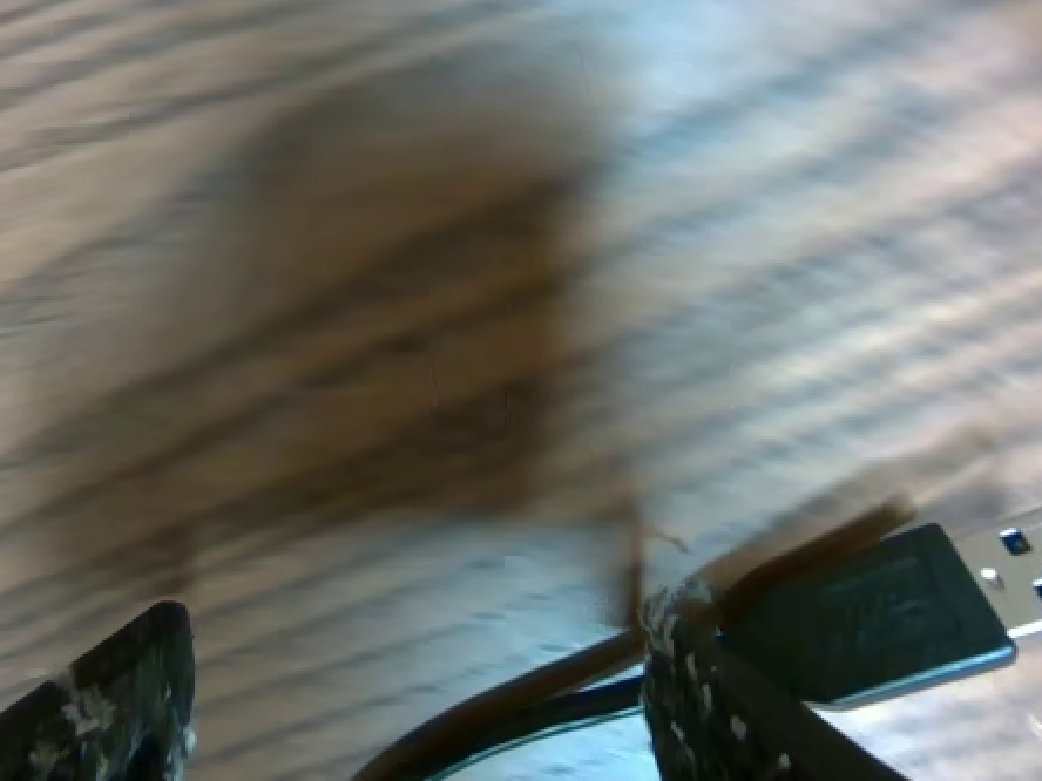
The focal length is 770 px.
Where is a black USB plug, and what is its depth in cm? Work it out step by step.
Position in the image: (907, 615)
Opposite edges: (902, 532), (944, 681)
Apparent span = sqrt((944 - 902)^2 + (681 - 532)^2) = 155 px
Physical span: about 1.8 cm
Distance from the camera = focal length * physical span / apparent span = 770 * 1.8 / 155 = 8.9 cm
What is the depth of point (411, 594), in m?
0.105
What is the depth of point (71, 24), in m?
0.088
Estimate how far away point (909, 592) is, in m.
0.096
